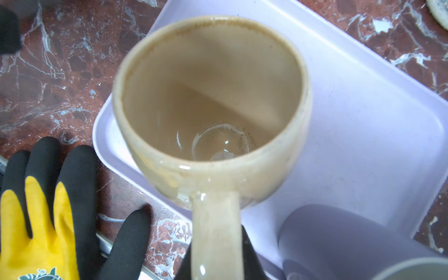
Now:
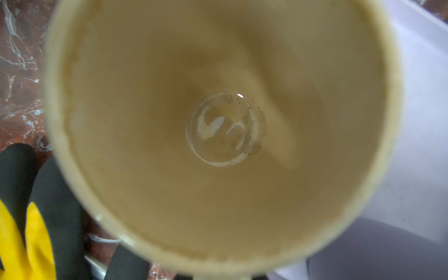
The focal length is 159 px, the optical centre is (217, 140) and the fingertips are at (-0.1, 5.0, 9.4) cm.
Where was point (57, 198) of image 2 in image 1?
[79, 180]
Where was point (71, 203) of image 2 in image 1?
[89, 185]
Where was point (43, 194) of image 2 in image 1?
[69, 176]
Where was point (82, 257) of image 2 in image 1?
[93, 232]
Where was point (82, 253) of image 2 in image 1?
[94, 229]
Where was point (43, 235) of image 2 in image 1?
[67, 208]
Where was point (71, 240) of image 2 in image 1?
[87, 215]
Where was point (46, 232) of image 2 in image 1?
[69, 206]
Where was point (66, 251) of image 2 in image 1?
[83, 223]
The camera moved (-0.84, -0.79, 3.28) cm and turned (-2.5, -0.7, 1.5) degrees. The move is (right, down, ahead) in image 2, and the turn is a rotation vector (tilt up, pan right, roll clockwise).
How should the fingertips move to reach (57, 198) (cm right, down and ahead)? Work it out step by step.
Same point in image 1: (79, 180)
Lens distortion: small
With the camera's turn undone = (79, 180) rotated by (2.5, 0.7, -1.5) degrees = (85, 176)
Disparity in x = 85 − 57 = 28 px
Pixels from centre = 85 − 217 = -132 px
Depth = (focal length × move right − pixels from centre × move ahead) ÷ disparity = (159 × (-0.84) − (-132) × 3.28) ÷ 28 = (-133.56 − (-432.96)) ÷ 28 = 299.4 ÷ 28 = 10.7 cm
Right of the camera ≈ -10.8 cm
Down from the camera ≈ 3.7 cm
Offset = (right, down, depth) − fingertips = (-10.8, 3.7, 10.7) − (-0.1, 5.0, 9.4) = (-10.7, -1.3, 1.3) cm
Between the fingers? no
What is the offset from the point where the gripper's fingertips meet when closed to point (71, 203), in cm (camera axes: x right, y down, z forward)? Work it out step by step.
Same point in image 1: (89, 185)
Lens distortion: small
With the camera's turn undone = (89, 185) rotated by (2.5, 0.7, -1.5) degrees = (95, 180)
Disparity in x = 95 − 71 = 24 px
Pixels from centre = 95 − 217 = -122 px
Depth = (focal length × move right − pixels from centre × move ahead) ÷ disparity = (159 × (-0.84) − (-122) × 3.28) ÷ 24 = (-133.56 − (-400.16)) ÷ 24 = 266.6 ÷ 24 = 11.1 cm
Right of the camera ≈ -10.3 cm
Down from the camera ≈ 4.1 cm
Offset = (right, down, depth) − fingertips = (-10.3, 4.1, 11.1) − (-0.1, 5.0, 9.4) = (-10.2, -0.9, 1.7) cm
Between the fingers? no
